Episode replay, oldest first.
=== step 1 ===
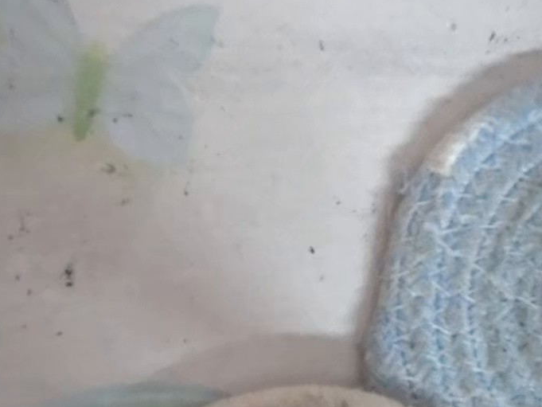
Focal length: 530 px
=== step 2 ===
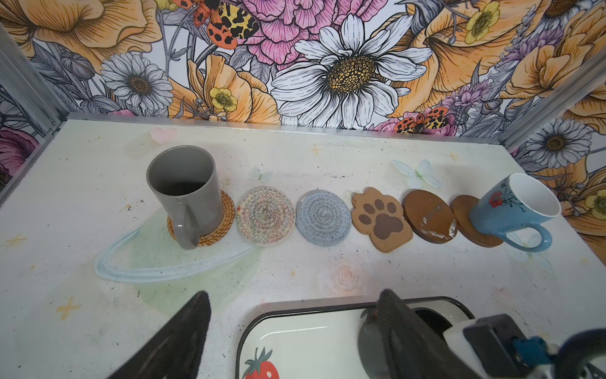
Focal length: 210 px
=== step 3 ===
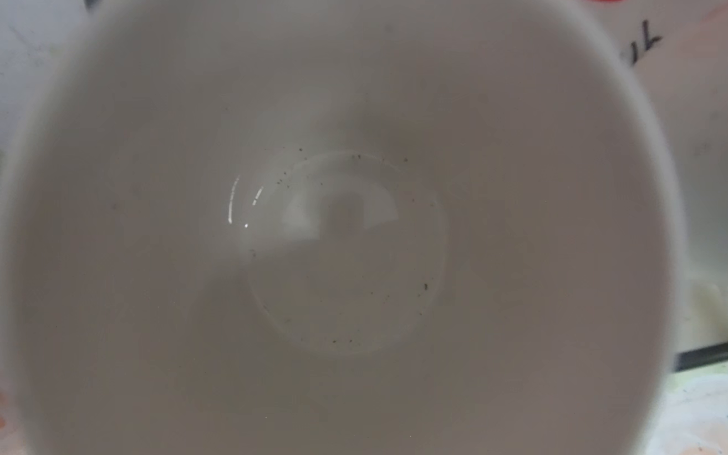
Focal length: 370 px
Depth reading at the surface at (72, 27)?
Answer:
12.9 centimeters.
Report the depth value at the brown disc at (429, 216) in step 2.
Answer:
42.7 centimeters.
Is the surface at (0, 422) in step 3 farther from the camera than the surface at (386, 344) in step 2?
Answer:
Yes.
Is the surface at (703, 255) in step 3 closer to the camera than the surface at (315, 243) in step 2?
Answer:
Yes.
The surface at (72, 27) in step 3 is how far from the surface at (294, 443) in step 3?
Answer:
14.2 centimeters.
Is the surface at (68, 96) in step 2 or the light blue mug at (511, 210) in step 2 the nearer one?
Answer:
The light blue mug at (511, 210) in step 2.
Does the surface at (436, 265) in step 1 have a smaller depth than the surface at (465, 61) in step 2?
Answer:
Yes.
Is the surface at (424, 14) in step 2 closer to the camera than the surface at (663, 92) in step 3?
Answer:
No.
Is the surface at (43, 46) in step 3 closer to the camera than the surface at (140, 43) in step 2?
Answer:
Yes.
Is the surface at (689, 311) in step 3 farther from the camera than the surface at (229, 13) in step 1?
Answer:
Yes.
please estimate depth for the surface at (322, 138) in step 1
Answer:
11.1 centimeters.
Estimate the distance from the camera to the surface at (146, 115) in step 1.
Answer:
10.3 centimeters.
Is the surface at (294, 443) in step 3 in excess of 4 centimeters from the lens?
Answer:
Yes.
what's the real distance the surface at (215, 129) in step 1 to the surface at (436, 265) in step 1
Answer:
5.3 centimeters.
